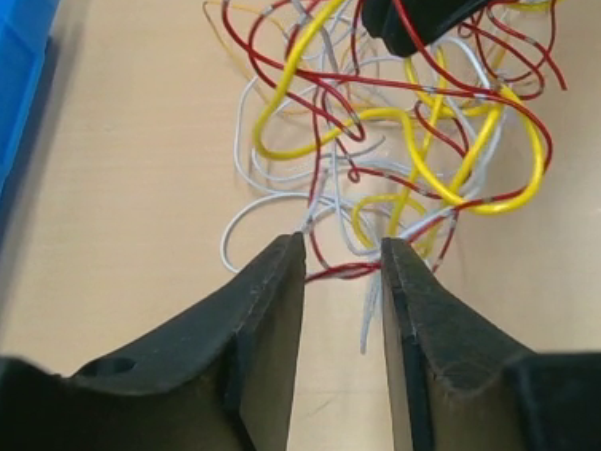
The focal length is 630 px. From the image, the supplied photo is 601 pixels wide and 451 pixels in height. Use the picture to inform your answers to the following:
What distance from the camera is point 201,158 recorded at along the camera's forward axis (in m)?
0.33

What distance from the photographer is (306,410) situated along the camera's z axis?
0.935ft

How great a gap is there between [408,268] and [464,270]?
17.8 centimetres

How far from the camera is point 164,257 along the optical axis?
0.32 meters

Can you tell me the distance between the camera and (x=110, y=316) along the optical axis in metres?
0.32

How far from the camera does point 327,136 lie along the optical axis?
320 millimetres

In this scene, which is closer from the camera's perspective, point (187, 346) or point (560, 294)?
point (187, 346)

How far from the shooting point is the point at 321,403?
0.932 ft

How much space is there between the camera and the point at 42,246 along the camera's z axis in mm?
339

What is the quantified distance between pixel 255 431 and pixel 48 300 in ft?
0.86

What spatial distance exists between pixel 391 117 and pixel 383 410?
141 mm

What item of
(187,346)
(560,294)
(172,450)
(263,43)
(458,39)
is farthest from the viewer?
(263,43)

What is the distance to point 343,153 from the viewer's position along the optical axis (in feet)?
1.03

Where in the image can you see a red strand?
(348, 266)

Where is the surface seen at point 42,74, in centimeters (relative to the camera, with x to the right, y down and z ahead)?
(-15.0, -8.9, 37.3)

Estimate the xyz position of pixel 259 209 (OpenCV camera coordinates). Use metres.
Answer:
(-0.020, -0.008, 0.318)

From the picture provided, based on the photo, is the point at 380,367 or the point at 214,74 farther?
the point at 214,74

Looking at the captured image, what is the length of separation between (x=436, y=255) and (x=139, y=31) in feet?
0.71
